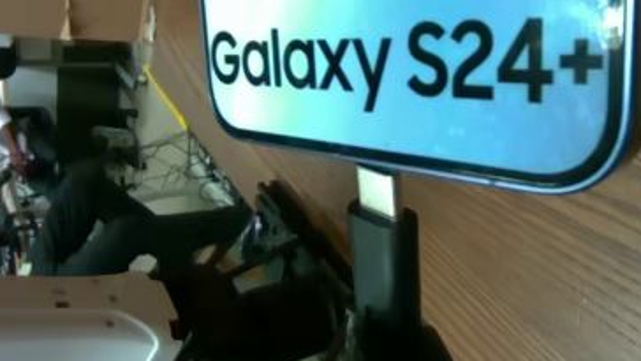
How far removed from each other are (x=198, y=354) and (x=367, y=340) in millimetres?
317

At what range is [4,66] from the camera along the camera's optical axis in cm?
133.9

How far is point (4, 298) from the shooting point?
12.93 inches

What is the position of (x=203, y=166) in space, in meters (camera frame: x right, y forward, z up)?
(-0.595, 3.113, 0.079)

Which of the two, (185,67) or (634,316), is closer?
(634,316)

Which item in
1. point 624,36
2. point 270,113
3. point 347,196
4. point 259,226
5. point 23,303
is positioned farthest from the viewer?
point 259,226

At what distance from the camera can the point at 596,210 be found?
283 millimetres

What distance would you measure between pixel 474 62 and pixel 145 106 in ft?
12.701

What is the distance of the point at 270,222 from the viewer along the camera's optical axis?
54.7 centimetres

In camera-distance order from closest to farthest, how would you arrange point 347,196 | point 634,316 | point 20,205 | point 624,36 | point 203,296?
point 624,36, point 634,316, point 203,296, point 347,196, point 20,205

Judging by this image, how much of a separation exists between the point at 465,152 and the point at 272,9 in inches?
1.48

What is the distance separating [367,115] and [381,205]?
1.6 centimetres

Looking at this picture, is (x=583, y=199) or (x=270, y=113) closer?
(x=270, y=113)

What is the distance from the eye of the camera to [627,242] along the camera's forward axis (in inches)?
10.63

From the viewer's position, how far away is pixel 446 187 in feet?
1.244

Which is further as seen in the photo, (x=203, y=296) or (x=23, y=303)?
(x=203, y=296)

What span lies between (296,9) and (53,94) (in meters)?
4.002

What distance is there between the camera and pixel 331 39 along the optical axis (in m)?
0.079

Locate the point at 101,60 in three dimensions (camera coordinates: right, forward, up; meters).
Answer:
(-1.359, 3.787, 0.762)

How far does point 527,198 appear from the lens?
1.055ft

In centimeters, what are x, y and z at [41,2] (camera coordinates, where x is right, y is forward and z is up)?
(-35.7, 78.3, 23.2)

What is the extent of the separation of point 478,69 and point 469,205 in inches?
12.19

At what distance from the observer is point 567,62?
58 millimetres
